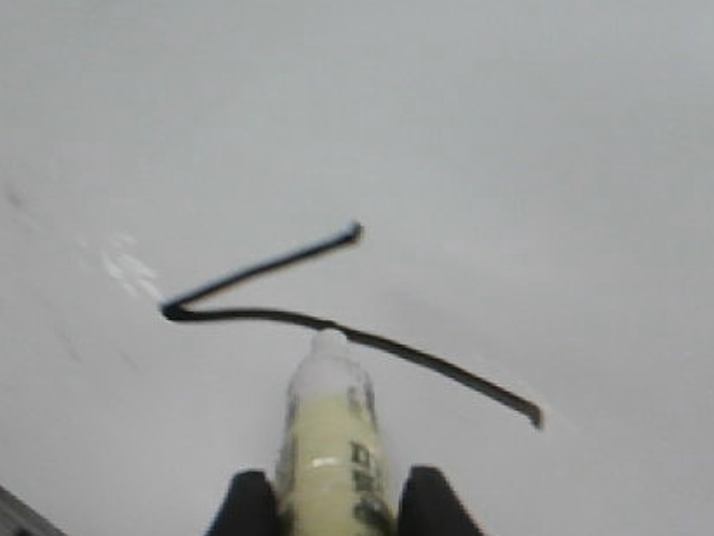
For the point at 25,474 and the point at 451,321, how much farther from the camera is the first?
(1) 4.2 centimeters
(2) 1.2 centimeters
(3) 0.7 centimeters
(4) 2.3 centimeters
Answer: 1
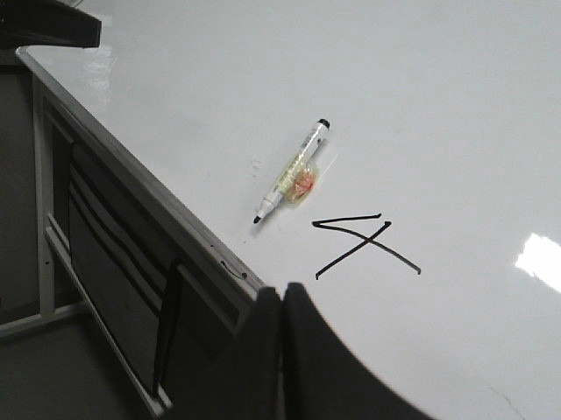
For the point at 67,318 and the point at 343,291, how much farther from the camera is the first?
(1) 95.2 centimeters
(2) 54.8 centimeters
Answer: 1
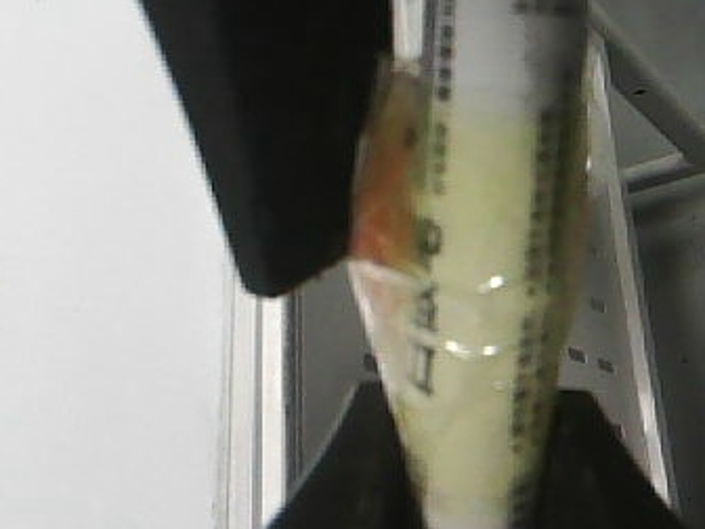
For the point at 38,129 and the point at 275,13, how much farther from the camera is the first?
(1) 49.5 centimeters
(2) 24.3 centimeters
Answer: 2
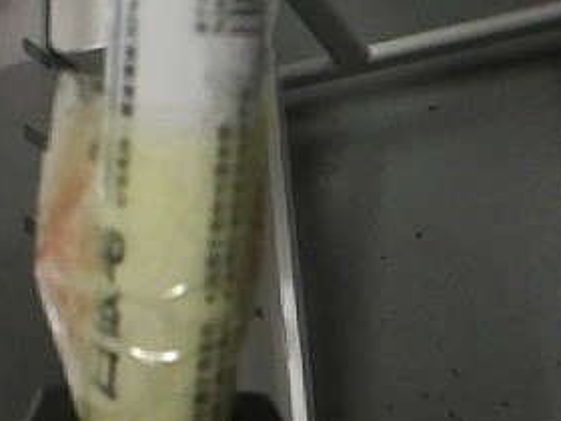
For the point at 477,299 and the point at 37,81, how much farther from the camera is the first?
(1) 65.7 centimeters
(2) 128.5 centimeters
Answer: 1
